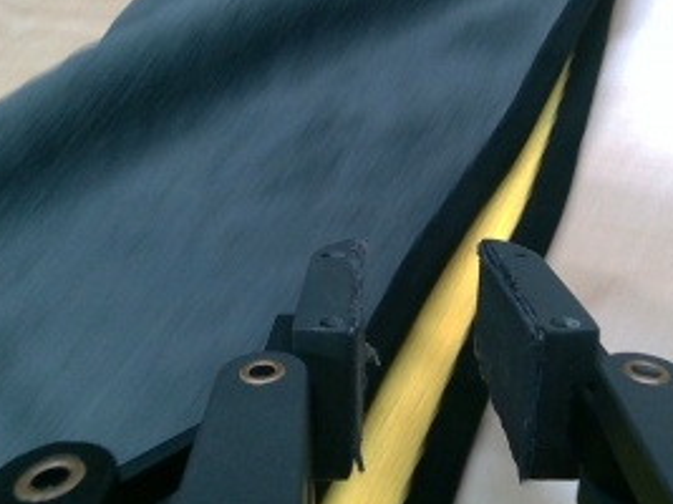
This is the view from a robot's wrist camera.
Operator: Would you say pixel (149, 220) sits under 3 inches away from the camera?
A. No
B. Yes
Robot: A
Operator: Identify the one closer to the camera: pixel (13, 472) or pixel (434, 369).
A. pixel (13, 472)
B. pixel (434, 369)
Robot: A
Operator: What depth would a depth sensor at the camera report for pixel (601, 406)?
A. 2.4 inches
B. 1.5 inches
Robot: A
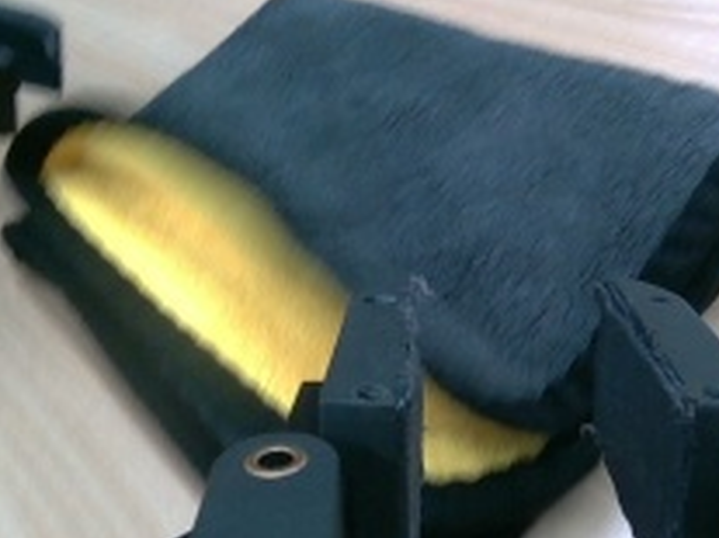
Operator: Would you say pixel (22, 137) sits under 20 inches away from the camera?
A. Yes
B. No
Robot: A
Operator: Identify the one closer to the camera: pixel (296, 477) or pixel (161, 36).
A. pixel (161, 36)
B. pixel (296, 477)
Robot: B
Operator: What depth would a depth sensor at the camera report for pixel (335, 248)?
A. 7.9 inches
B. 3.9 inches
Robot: A
